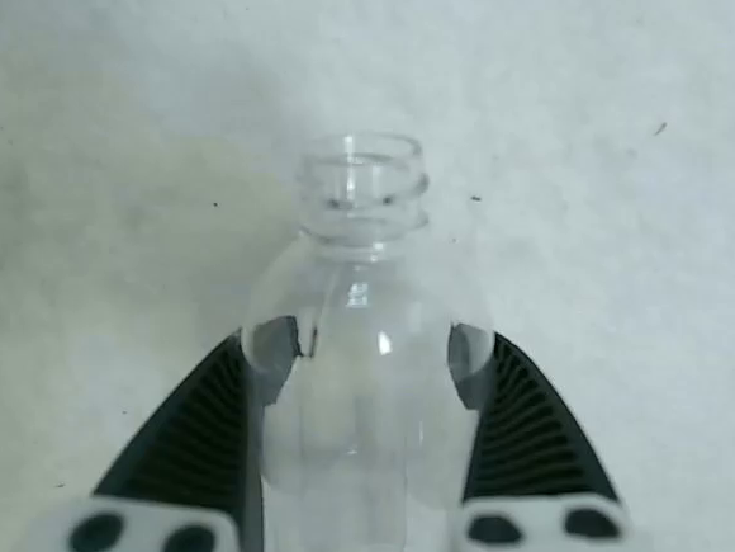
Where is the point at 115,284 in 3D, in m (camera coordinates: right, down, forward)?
(-0.065, 0.002, 0.150)

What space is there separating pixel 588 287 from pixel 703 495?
78mm

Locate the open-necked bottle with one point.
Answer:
[360, 262]

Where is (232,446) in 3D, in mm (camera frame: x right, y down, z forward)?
(-25, 31, 105)

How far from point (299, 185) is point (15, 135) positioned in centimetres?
6.7

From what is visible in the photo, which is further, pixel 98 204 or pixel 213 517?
pixel 98 204

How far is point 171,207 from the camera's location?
0.460 feet

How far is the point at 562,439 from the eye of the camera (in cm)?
10.2

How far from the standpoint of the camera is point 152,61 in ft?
0.417

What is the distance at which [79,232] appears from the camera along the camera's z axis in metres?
0.145

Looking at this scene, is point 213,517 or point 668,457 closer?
point 213,517

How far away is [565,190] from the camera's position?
13.3 cm

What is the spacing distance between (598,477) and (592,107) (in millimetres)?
78

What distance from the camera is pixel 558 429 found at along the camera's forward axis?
0.105m

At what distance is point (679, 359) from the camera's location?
0.484 feet

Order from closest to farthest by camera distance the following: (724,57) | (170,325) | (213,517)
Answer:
1. (213,517)
2. (724,57)
3. (170,325)

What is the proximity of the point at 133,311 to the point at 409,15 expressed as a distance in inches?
3.96

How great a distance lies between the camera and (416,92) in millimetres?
126
